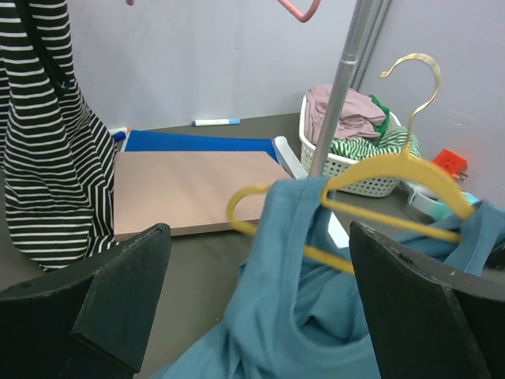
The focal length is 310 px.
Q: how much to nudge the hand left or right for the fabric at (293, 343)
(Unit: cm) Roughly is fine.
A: right: 3 cm
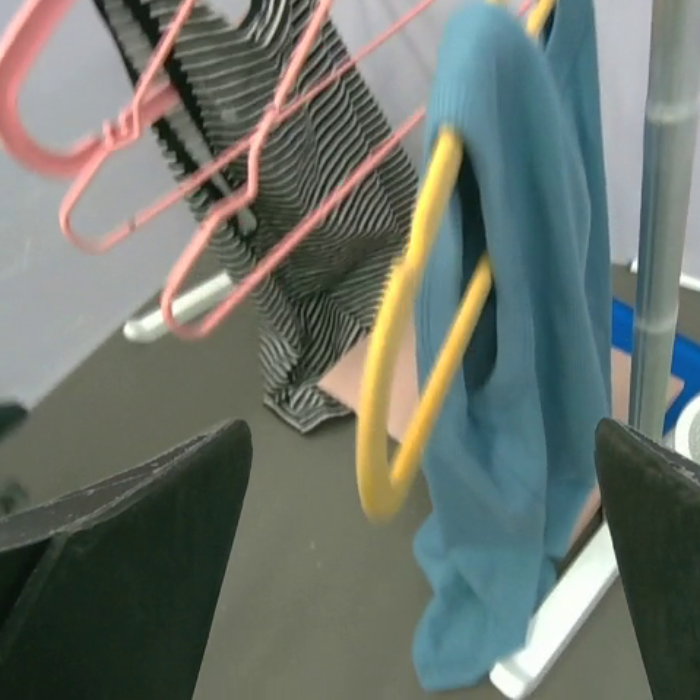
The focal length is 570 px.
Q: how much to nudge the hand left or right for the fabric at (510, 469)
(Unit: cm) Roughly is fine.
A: right: 5 cm
